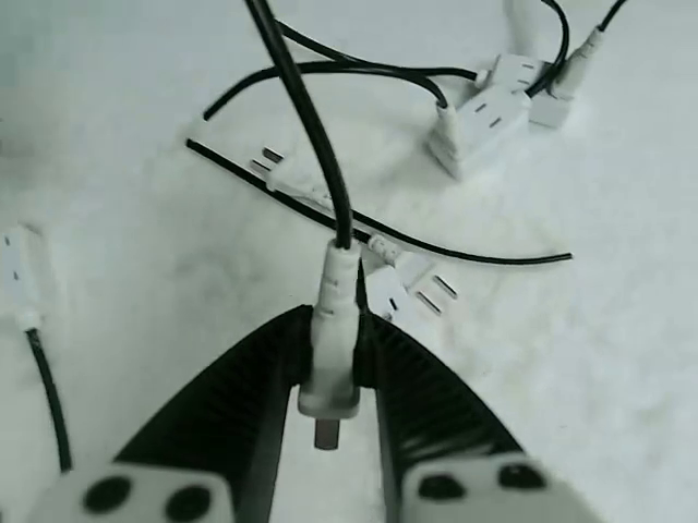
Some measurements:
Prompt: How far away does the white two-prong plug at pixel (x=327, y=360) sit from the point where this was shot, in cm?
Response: 12.7cm

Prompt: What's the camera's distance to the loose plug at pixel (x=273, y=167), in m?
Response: 0.287m

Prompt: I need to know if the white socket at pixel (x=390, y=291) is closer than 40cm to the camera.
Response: yes

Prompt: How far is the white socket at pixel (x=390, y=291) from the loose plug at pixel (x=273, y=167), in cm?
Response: 10.7cm

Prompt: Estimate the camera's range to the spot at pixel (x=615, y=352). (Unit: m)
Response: 0.241m

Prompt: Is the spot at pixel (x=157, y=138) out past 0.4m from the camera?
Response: no

